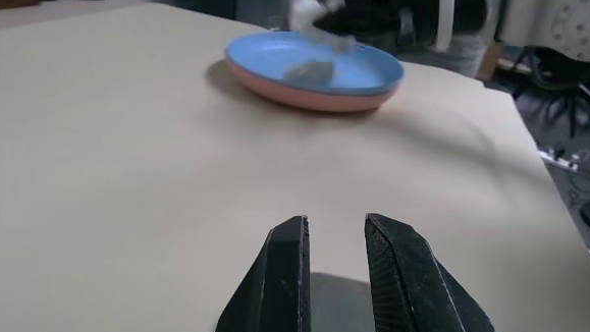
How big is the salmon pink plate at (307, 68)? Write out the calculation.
Real size ≈ 17.4 cm
Endpoints: (224, 54), (398, 85)
Size in the image = sqrt((398 - 224)^2 + (85 - 54)^2) = 177 px
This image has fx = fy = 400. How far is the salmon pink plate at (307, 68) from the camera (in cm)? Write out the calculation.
Distance = focal length * real size / size in the image = 400 * 17.4 / 177 = 39.3 cm
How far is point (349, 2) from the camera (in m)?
0.321
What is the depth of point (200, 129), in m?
0.320
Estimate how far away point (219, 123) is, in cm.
33.3
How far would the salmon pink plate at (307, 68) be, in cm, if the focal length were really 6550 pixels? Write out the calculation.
Distance = focal length * real size / size in the image = 6550 * 17.4 / 177 = 643.9 cm
